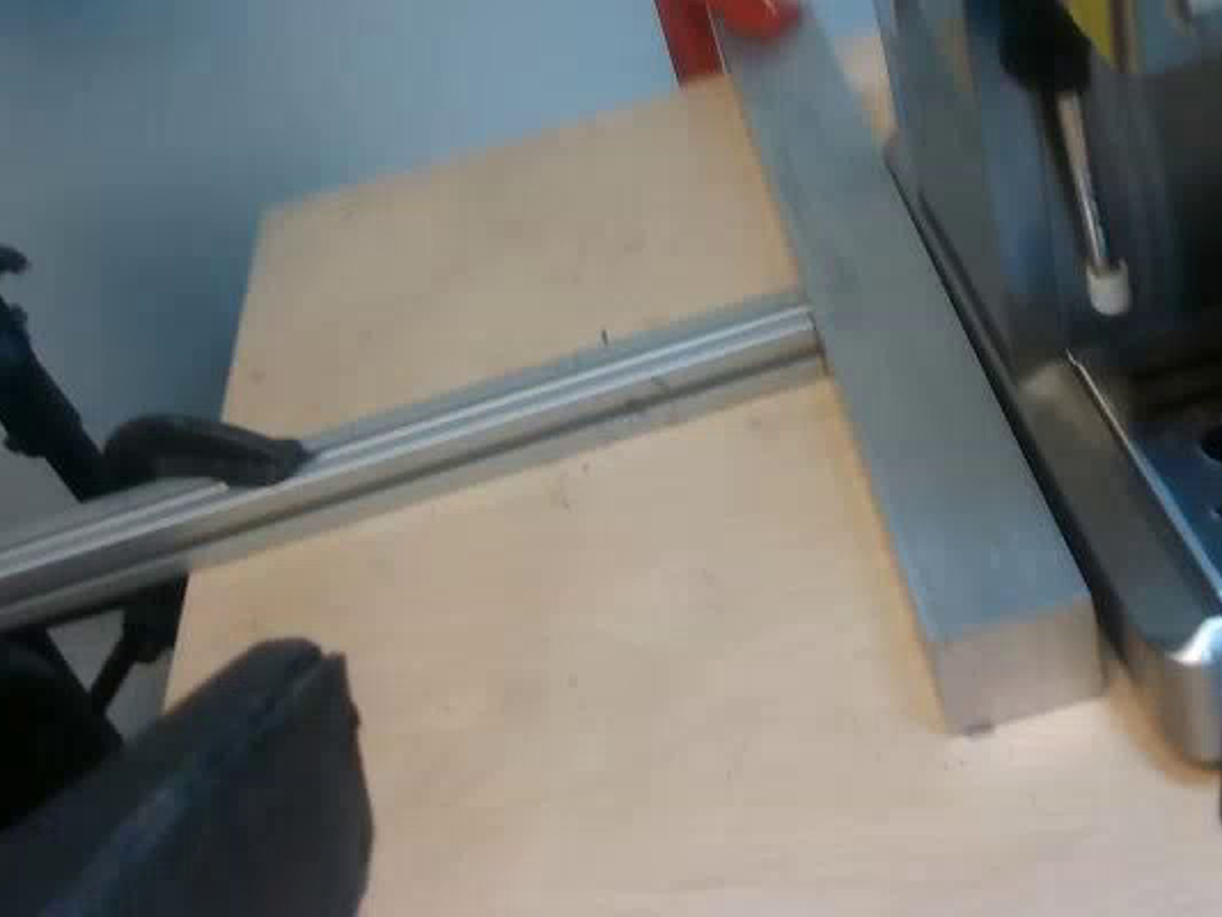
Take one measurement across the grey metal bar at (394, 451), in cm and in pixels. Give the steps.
Actual span ~ 3.8 cm
Endpoints: (383, 416), (410, 501)
Span in the image = sqrt((410 - 383)**2 + (501 - 416)**2) = 89 px
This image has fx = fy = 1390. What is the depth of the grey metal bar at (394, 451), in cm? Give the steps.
Distance from the camera = focal length * actual span / span in the image = 1390 * 3.8 / 89 = 59.3 cm
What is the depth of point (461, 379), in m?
0.63
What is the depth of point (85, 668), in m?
0.61
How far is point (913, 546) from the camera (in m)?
0.44
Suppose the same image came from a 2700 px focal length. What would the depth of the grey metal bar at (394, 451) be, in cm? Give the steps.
Distance from the camera = focal length * actual span / span in the image = 2700 * 3.8 / 89 = 115.3 cm
